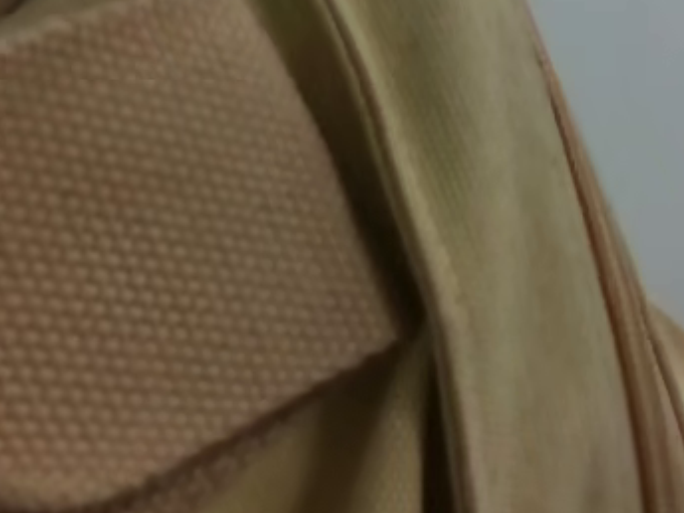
Operator: What distance is pixel 623,80 from the camera at, in cm?
Robot: 45.5 cm.
Operator: What distance separates pixel 661,293 from the camera, in cm?
Robot: 43.3 cm.
Operator: Is pixel 679,148 less than 20 cm out from the lens?
Robot: No.
Operator: For this image, determine the depth of pixel 679,241. Report lengths in cm.
Robot: 43.3 cm.
